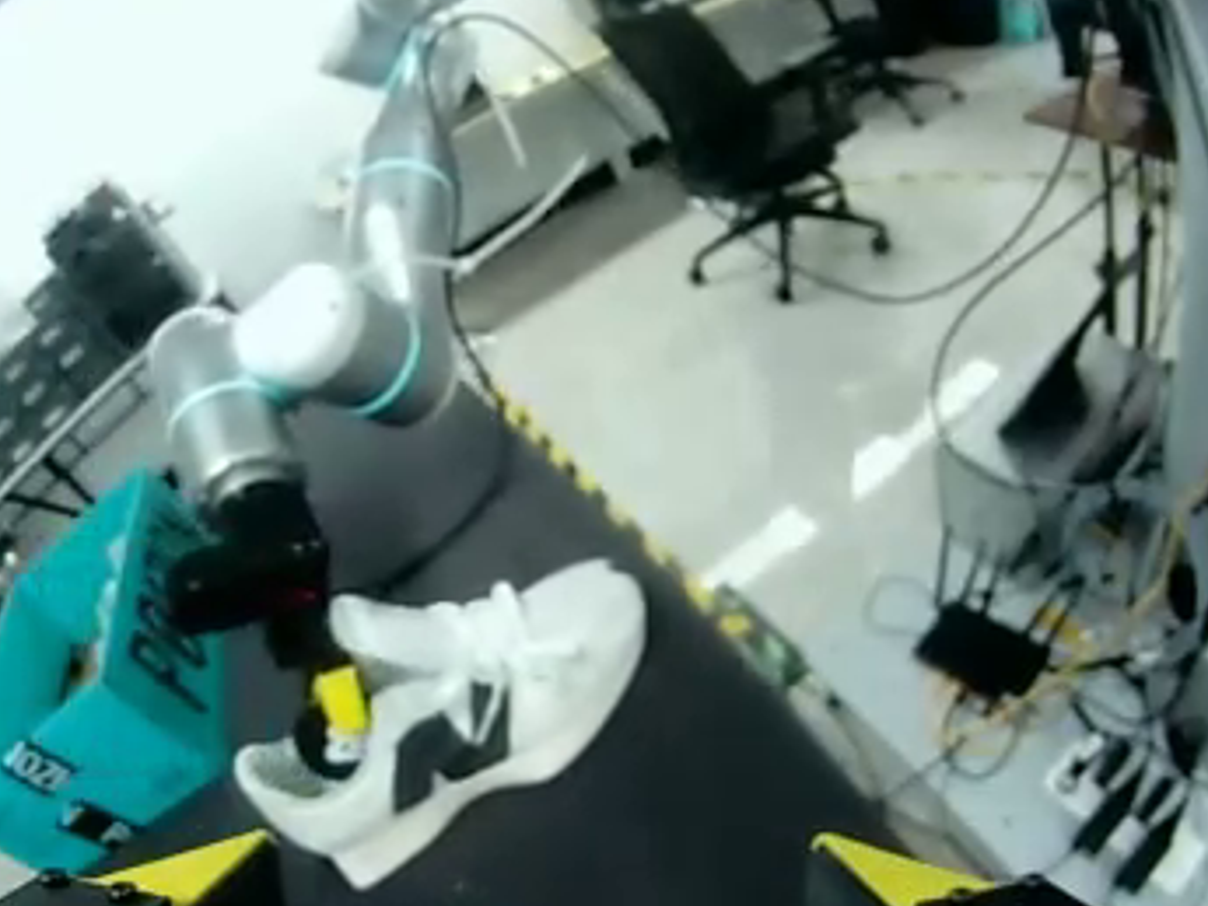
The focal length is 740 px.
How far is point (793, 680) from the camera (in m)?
1.267
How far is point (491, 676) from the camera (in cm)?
45.9
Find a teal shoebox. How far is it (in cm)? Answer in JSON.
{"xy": [99, 711], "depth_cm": 52.9}
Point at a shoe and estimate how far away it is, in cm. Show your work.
Pixel: (495, 687)
Endpoints: (253, 803), (632, 577)
Span in the image = sqrt((632 - 253)^2 + (803 - 577)^2) = 441 px
Physical span ≈ 28.8 cm
Depth = focal length * physical span / span in the image = 740 * 28.8 / 441 = 48.3 cm
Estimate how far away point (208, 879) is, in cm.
8.3
